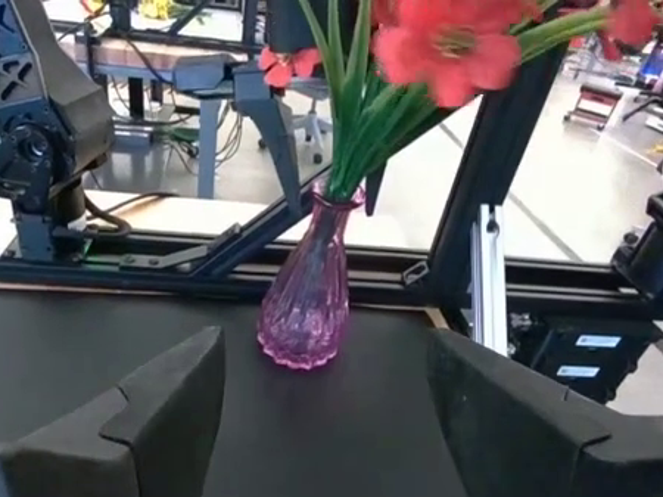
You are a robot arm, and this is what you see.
How far should I advance the hand so its fingertips are level with the pink vase in cm?
Answer:
20.8
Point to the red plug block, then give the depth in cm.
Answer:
no red plug block visible
